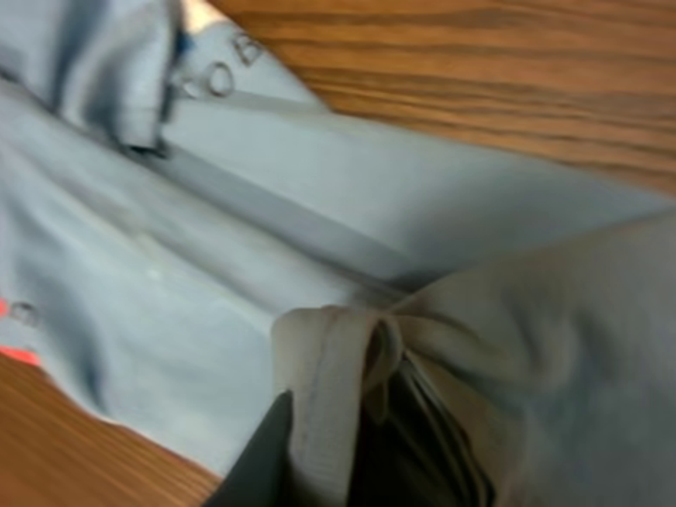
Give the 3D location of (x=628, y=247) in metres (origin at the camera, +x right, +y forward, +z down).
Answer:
(0.089, 0.143, -0.002)

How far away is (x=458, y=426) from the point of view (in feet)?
0.449

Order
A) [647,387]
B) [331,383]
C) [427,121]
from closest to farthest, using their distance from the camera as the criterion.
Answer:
[331,383]
[647,387]
[427,121]

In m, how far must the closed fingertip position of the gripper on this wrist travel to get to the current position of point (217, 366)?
0.092

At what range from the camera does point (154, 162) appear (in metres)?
0.184

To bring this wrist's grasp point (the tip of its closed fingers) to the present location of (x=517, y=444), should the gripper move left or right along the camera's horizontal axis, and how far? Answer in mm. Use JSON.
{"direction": "right", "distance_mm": 61}

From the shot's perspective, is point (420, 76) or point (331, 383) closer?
point (331, 383)

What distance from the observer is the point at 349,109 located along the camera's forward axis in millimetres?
174

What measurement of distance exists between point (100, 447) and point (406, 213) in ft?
0.576

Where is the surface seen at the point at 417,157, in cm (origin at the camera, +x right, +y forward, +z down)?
(2.7, 15.9, -3.3)

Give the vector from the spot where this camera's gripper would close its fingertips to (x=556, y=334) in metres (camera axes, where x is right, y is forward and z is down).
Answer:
(0.073, 0.050, -0.009)

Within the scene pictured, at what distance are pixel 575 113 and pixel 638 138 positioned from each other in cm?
2.1

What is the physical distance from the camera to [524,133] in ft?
0.518

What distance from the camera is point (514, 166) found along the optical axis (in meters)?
0.154

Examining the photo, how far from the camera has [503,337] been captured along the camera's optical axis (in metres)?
0.146

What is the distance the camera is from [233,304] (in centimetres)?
16.8

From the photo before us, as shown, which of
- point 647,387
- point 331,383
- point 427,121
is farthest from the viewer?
point 427,121

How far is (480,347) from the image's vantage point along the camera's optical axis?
145 millimetres

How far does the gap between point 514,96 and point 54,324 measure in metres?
0.198

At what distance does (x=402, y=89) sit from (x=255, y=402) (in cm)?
12.9

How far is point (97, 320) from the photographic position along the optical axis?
190mm

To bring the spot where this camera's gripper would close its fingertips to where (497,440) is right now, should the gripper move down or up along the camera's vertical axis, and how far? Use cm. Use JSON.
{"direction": "down", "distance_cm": 2.4}

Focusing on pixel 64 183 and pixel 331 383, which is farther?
pixel 64 183

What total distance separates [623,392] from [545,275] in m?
0.043

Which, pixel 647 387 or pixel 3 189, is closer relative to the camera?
pixel 647 387

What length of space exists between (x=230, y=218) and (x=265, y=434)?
107 mm

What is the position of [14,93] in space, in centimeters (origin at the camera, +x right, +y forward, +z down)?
(-12.7, 17.2, -6.3)
